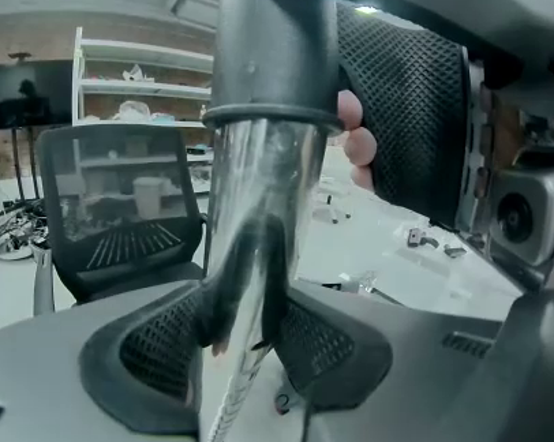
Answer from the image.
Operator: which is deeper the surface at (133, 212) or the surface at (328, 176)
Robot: the surface at (328, 176)
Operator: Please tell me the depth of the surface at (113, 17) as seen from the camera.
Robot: approx. 4.5 ft
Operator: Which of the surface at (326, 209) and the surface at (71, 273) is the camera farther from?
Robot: the surface at (326, 209)
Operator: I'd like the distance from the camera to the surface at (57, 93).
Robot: approx. 3.8 ft
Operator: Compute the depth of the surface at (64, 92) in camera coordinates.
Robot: approx. 4.0 ft
